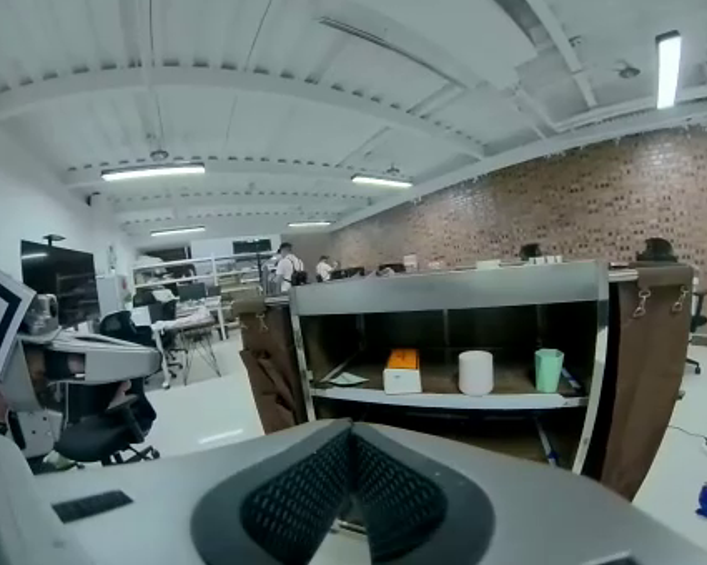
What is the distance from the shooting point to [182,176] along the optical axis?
326.3 centimetres

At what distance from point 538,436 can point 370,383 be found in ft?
2.12

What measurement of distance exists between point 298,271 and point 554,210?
3.65 metres

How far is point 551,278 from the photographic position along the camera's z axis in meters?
0.42

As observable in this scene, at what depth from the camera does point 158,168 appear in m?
2.21

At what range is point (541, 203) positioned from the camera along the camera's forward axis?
9.696 ft

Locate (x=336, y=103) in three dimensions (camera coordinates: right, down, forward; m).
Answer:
(-0.164, -1.714, 2.147)

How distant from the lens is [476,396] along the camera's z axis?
0.53 m

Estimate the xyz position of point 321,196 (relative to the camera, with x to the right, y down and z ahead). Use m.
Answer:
(-0.637, -1.727, 4.934)

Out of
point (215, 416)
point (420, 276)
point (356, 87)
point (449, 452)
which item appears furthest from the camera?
point (356, 87)

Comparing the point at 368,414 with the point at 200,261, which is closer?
the point at 368,414

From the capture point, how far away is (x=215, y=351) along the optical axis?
3629 mm

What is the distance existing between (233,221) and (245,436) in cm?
430.0

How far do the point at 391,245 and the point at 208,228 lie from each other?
3.68 m

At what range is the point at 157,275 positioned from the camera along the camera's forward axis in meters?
4.18

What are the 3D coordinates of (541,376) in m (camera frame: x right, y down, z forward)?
(0.447, 0.218, 0.487)

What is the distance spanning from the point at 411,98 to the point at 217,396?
369.2 centimetres

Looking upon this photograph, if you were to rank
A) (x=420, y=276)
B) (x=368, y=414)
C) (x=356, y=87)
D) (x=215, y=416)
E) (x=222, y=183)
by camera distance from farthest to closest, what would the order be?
(x=222, y=183)
(x=356, y=87)
(x=215, y=416)
(x=368, y=414)
(x=420, y=276)

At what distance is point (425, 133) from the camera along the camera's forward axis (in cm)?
281.6

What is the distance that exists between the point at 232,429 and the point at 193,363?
2.07m

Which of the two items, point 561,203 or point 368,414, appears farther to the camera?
point 561,203

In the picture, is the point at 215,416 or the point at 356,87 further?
the point at 356,87

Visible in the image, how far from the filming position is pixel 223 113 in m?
2.17
